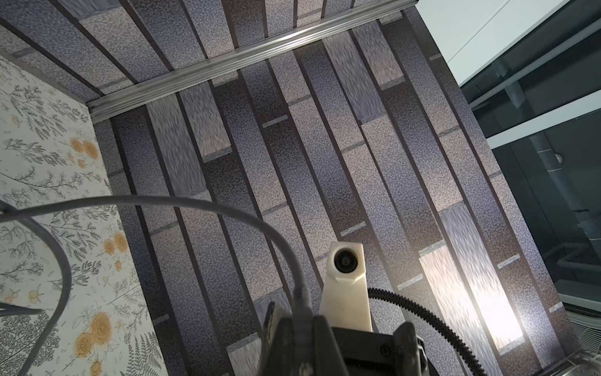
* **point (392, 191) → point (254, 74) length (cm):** 47.6
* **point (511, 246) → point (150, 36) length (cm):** 99.4
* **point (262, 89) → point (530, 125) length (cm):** 177.9
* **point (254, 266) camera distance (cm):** 64.9
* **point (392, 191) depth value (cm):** 69.4
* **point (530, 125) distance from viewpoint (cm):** 161.7
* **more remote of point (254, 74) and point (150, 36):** point (254, 74)
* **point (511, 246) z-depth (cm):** 69.8
